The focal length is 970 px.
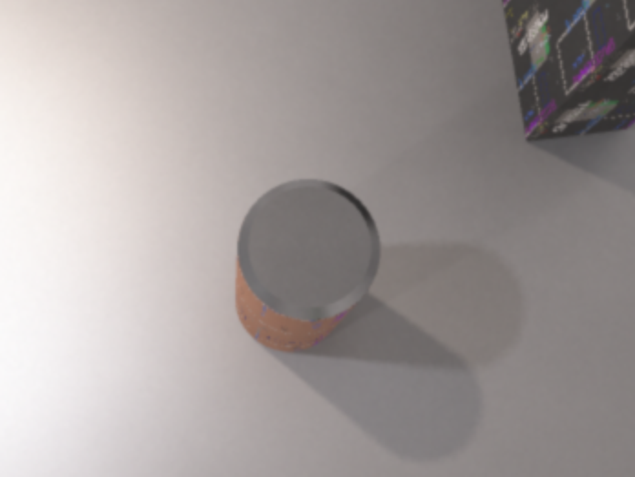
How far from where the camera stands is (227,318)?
0.48 m

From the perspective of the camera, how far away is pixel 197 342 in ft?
1.57

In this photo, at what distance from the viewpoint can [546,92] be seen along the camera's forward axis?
1.578 feet

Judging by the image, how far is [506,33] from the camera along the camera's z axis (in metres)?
0.53

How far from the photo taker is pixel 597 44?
41.9 cm

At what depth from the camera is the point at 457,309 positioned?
495 mm

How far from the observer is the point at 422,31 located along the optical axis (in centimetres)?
52.4
